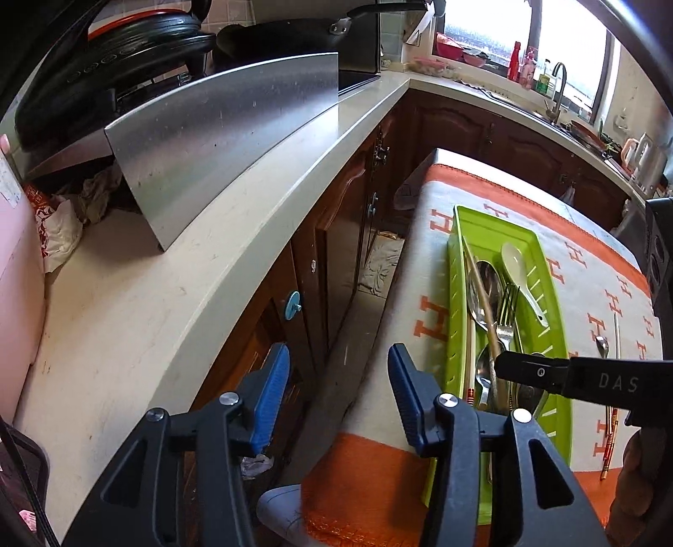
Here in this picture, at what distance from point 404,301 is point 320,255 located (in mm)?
182

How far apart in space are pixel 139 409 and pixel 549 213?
1.995 feet

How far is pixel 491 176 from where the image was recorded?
1.371ft

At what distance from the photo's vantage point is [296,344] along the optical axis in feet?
1.266

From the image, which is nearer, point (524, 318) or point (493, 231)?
point (524, 318)

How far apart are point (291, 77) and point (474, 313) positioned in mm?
294

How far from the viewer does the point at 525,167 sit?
2.332 feet

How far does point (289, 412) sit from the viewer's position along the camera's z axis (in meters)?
0.460

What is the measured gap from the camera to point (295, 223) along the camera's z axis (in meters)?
0.199

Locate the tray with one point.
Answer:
(454, 295)

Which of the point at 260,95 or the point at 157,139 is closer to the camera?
the point at 157,139

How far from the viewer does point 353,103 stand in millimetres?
343

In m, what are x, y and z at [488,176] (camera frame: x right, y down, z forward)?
(0.302, -0.214, 0.413)

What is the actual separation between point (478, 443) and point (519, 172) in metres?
1.072

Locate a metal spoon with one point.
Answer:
(602, 346)

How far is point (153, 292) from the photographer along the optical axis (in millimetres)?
121

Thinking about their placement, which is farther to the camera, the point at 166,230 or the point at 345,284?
the point at 345,284

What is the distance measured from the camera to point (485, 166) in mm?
442

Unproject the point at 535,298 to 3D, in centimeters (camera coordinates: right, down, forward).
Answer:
(21.9, 1.5, 21.9)

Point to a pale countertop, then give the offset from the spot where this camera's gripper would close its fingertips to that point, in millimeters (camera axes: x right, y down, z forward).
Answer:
(168,295), offset (-91, -29, -10)
